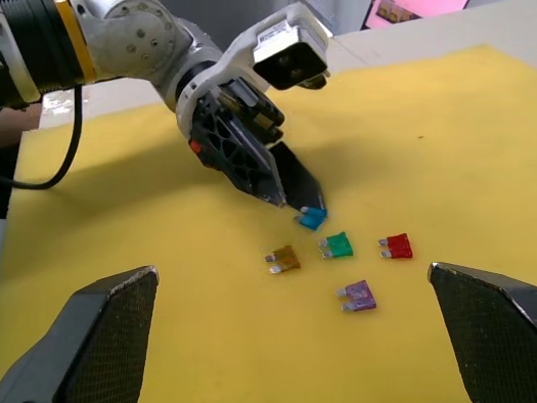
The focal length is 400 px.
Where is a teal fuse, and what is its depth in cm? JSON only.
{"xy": [337, 245], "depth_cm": 26.6}
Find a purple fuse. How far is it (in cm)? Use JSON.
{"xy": [357, 292], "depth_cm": 23.3}
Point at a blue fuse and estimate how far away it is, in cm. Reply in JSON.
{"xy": [312, 219], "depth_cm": 28.0}
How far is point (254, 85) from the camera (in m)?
0.28
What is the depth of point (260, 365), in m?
0.21
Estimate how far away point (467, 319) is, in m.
0.09
